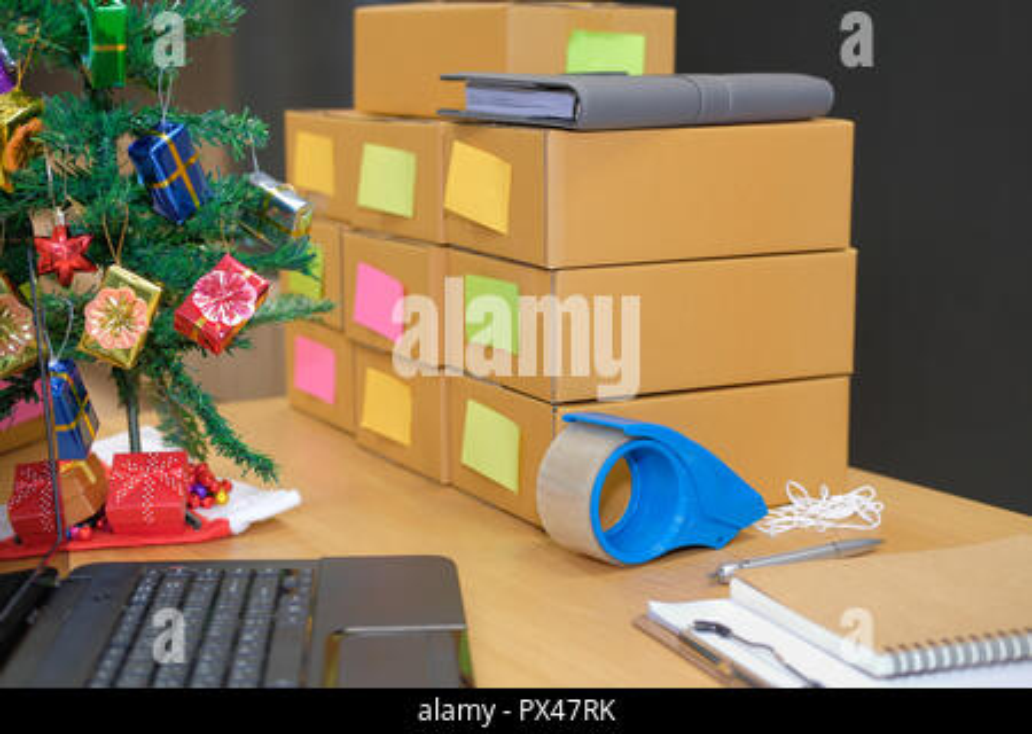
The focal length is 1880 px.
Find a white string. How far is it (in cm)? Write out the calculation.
Position in the image: (824, 510)
Endpoints: (755, 526), (884, 505)
Size in the image = √((884 - 755)² + (526 - 505)²) = 131 px
True size ≈ 10.3 cm
Depth = focal length · true size / size in the image = 1880 · 10.3 / 131 = 147.8 cm
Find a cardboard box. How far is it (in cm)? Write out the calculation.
Position in the image: (647, 193)
Endpoints: (446, 198), (849, 189)
Size in the image = √((849 - 446)² + (198 - 189)²) = 403 px
True size ≈ 30.8 cm
Depth = focal length · true size / size in the image = 1880 · 30.8 / 403 = 143.7 cm
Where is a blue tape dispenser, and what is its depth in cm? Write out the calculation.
Position in the image: (657, 492)
Endpoints: (537, 475), (764, 510)
Size in the image = √((764 - 537)² + (510 - 475)²) = 230 px
True size ≈ 16.8 cm
Depth = focal length · true size / size in the image = 1880 · 16.8 / 230 = 137.3 cm
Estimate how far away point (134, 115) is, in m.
1.388
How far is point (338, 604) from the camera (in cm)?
124.2
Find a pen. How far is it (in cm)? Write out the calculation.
Position in the image: (796, 556)
Endpoints: (712, 574), (879, 542)
Size in the image = √((879 - 712)² + (574 - 542)²) = 170 px
True size ≈ 12.4 cm
Depth = focal length · true size / size in the image = 1880 · 12.4 / 170 = 137.1 cm
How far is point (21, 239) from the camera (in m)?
1.402
